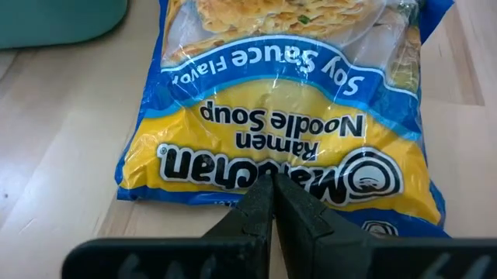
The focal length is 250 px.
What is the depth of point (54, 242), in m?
0.10
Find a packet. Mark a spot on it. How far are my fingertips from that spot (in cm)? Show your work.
Where the fingertips would meet: at (274, 185), depth: about 11.0 cm
Packet: at (282, 92), depth: about 9.4 cm
Ahead = object depth - fingertip depth = 9.4 - 11.0 = -1.6 cm
Right of the fingertips: about 0.2 cm
Down from the fingertips: about -3.7 cm
Straight-line distance = sqrt(ahead^2 + right^2 + down^2) = sqrt((-1.6)^2 + 0.2^2 + (-3.7)^2) = 4.0 cm
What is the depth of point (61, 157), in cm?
12.0
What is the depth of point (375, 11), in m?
0.10
